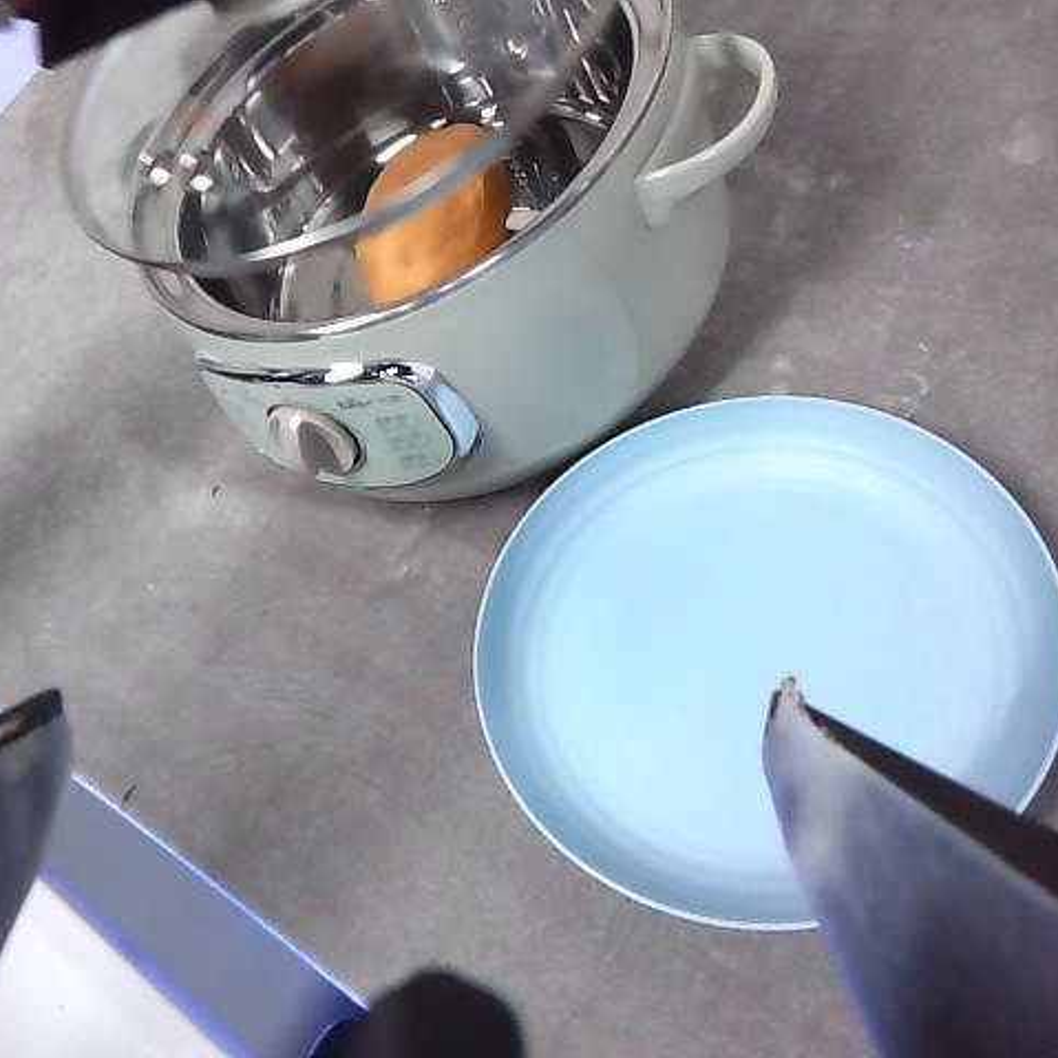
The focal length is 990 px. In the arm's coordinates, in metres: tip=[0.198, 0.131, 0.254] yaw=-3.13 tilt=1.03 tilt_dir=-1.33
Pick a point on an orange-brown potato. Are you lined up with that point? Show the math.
Orange-brown potato: pixel (436, 215)
Spot straight below the gripper: (682, 1021)
Offset right in the image ≈ -0.043 m
Offset up in the image ≈ 0.285 m
Image right, in the arm's axes = (cos(yaw), sin(yaw)) = (cos(-3.13), sin(-3.13)) = (-1.000, -0.012)
Image up, in the arm's axes = (-sin(yaw), cos(yaw)) = (0.012, -1.000)
Move = offset right * image right + offset up * image up = -0.043 * (-1.000, -0.012) + 0.285 * (0.012, -1.000) = (0.046, -0.284) m
Goal = tip + move = (0.198, 0.131) + (0.046, -0.284) = (0.244, -0.153) m
Length of the move = sqrt(0.046^2 + (-0.284)^2) = 0.288 m
Lined up (within 0.02 m)? 0.288 >= 0.02, so no
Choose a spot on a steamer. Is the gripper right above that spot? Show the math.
Steamer: pixel (582, 286)
Spot straight below the gripper: (682, 1021)
Offset right in the image ≈ 0.013 m (measured parallel to the ground, though from here the point appears left of the landing spot)
Offset up in the image ≈ 0.218 m
Image right, in the arm's axes = (cos(yaw), sin(yaw)) = (cos(-3.13), sin(-3.13)) = (-1.000, -0.012)
Image up, in the arm's axes = (-sin(yaw), cos(yaw)) = (0.012, -1.000)
Move = offset right * image right + offset up * image up = 0.013 * (-1.000, -0.012) + 0.218 * (0.012, -1.000) = (-0.010, -0.218) m
Goal = tip + move = (0.198, 0.131) + (-0.010, -0.218) = (0.188, -0.087) m
Length of the move = sqrt((-0.010)^2 + (-0.218)^2) = 0.218 m
Lined up (within 0.02 m)? 0.218 >= 0.02, so no
